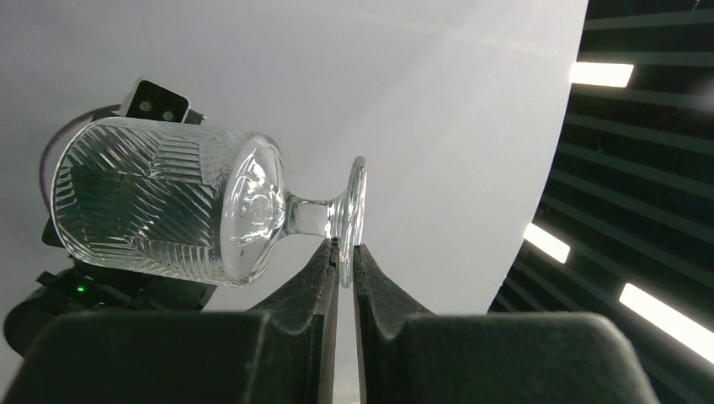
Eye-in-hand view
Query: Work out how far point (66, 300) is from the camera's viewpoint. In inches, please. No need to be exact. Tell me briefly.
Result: Along the camera's viewing axis, point (66, 300) is 11 inches out.
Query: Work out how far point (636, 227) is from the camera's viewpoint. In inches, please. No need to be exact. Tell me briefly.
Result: Along the camera's viewing axis, point (636, 227) is 71 inches out.
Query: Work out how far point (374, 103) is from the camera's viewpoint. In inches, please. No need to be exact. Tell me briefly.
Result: Along the camera's viewing axis, point (374, 103) is 21 inches out.
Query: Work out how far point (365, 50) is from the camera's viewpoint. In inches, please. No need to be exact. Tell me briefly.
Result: Along the camera's viewing axis, point (365, 50) is 20 inches out.
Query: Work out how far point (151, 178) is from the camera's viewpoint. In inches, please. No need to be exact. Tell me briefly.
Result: Along the camera's viewing axis, point (151, 178) is 5 inches out.
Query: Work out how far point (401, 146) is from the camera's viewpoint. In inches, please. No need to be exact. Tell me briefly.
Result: Along the camera's viewing axis, point (401, 146) is 23 inches out.
